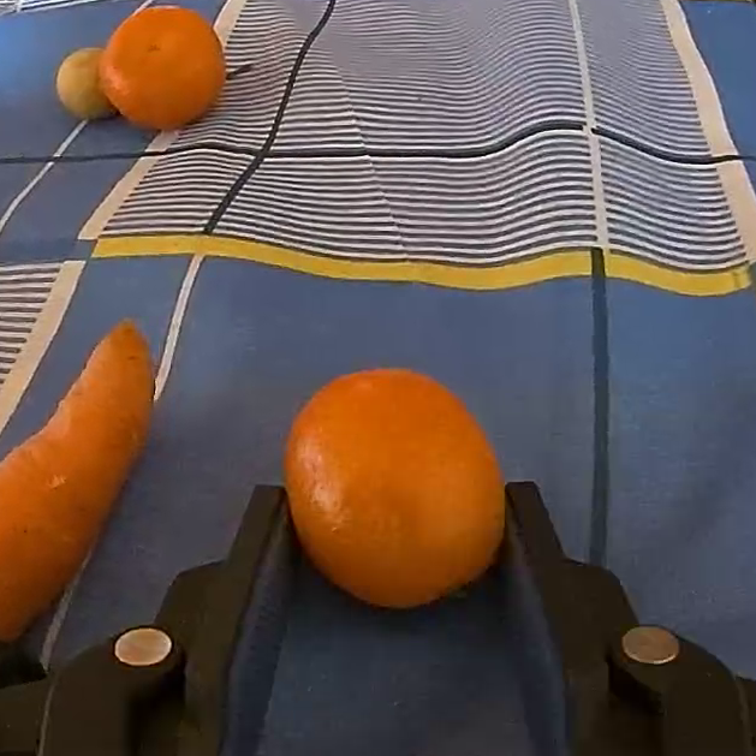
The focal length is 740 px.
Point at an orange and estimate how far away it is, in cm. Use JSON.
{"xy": [392, 470], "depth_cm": 10.2}
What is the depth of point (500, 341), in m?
0.146
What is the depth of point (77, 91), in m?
0.227
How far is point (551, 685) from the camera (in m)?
0.077
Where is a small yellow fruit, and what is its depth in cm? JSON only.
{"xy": [78, 79], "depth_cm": 22.6}
